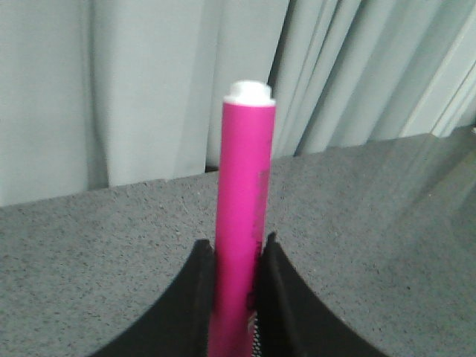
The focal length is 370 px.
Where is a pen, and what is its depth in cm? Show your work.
Pixel: (239, 224)
Endpoints: (216, 218), (264, 221)
Apparent span = √((264 - 216)² + (221 - 218)²) = 48 px
Real span ≈ 1.3 cm
Depth = focal length · real span / apparent span = 370 · 1.3 / 48 = 10.0 cm
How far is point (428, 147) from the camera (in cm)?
77.3
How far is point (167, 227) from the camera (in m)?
0.389
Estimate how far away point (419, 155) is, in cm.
73.0
